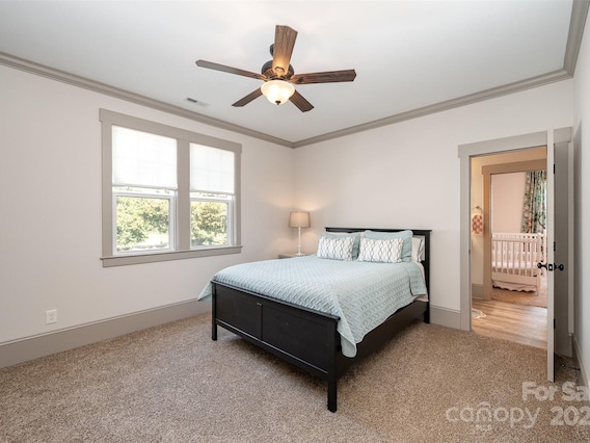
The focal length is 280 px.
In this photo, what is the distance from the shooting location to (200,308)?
3.91 m

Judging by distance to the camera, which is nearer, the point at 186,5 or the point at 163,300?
the point at 186,5

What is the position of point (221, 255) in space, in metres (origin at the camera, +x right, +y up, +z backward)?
(-1.09, -0.50, -4.16)

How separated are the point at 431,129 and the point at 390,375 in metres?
2.92

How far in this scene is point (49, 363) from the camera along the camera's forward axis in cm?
256

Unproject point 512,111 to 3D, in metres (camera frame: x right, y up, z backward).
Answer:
(2.36, 1.19, -2.98)

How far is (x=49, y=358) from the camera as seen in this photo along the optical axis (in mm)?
2654

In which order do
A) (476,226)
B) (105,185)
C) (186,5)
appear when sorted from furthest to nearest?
(476,226), (105,185), (186,5)

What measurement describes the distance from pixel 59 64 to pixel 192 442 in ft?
11.1

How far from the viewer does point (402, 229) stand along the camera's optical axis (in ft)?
12.5

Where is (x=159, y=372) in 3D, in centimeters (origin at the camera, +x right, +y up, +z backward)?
(-116, -130, -239)

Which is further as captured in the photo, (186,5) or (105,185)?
(105,185)

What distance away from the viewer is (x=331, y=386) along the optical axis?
75.4 inches

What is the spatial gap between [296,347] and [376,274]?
1048 mm

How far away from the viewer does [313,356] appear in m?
2.10

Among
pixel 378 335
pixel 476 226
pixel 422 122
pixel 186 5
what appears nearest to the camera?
pixel 186 5

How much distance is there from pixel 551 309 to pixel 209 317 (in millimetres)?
3547

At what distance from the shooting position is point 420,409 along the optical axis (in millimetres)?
1905

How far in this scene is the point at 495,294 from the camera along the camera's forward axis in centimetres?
483

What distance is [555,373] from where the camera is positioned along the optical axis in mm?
2313

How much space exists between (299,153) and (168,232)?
2713 mm

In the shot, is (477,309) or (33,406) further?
(477,309)

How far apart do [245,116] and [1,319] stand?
3353 mm
